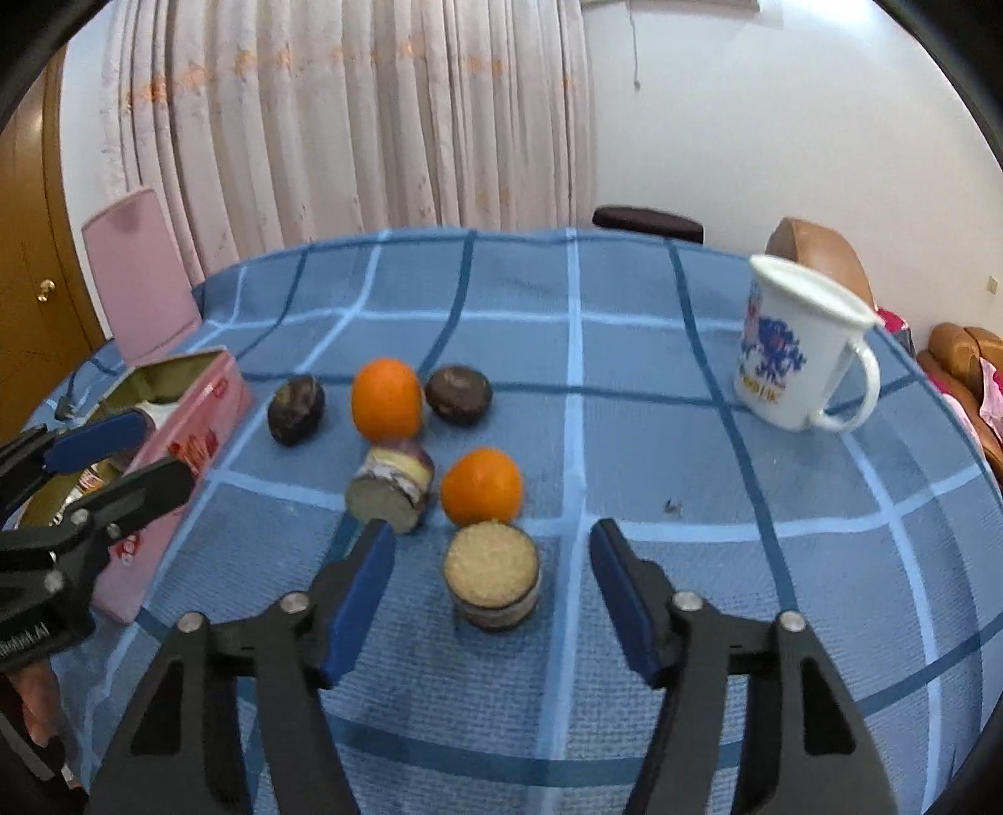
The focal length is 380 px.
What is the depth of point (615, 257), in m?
0.328
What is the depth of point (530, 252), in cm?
34.8
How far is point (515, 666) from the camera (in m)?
0.119
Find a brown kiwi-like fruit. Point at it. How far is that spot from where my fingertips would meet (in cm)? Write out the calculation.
Where the fingertips would meet: at (493, 535), depth ≈ 12.9 cm
Brown kiwi-like fruit: at (457, 392), depth ≈ 21.4 cm
Forward = object depth − fingertip depth = 21.4 − 12.9 = 8.5 cm
Right of the fingertips ≈ -1.9 cm
Down from the fingertips ≈ -5.7 cm
Total distance = √(forward² + right² + down²) = √(8.5² + (-1.9)² + (-5.7)²) = 10.4 cm
